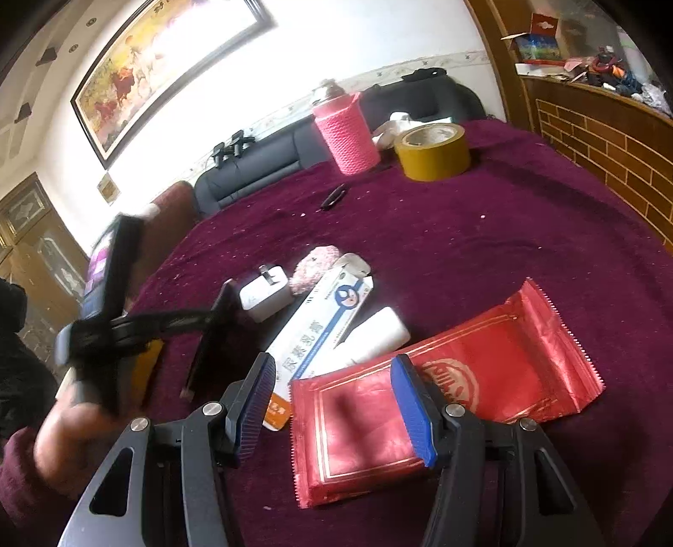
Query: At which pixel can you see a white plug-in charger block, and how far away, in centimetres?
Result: <266, 295>, 23 centimeters
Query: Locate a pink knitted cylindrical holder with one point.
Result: <349, 133>
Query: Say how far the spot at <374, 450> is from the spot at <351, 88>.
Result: Around 167 centimeters
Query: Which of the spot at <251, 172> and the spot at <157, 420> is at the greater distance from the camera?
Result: The spot at <251, 172>
